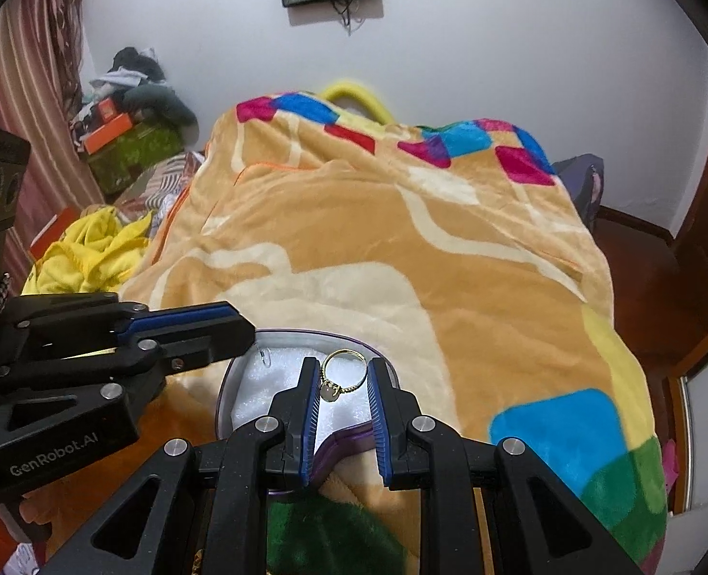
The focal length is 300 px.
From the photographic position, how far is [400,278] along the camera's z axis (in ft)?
0.739

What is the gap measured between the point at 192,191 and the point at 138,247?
0.509 feet

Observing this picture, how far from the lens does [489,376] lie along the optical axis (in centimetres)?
16.6

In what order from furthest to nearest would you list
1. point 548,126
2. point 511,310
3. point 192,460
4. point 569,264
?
point 548,126 → point 569,264 → point 511,310 → point 192,460

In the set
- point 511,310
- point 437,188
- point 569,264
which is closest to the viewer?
point 511,310

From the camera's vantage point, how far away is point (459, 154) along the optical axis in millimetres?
543

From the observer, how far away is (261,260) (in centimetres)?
25.4

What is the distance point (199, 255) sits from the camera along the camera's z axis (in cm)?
26.7

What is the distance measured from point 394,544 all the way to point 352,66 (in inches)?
56.80

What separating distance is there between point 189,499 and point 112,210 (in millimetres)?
826

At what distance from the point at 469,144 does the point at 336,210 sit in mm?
434

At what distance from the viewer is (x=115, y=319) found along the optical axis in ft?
0.354

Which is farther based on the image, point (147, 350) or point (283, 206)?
point (283, 206)

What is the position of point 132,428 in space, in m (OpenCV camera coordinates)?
(-0.064, 0.041, 0.061)

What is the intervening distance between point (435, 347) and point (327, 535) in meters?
0.132

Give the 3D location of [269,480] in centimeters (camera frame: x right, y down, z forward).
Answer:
(-2.1, 4.9, 6.1)

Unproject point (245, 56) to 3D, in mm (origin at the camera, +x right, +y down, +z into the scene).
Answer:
(-503, -1126, 1046)

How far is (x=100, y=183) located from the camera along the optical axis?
47.30 inches

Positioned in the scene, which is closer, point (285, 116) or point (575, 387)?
point (575, 387)

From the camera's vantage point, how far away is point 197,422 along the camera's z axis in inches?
6.19

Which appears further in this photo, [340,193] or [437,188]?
[437,188]

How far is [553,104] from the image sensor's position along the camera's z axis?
0.907 meters

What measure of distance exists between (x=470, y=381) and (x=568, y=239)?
359 millimetres
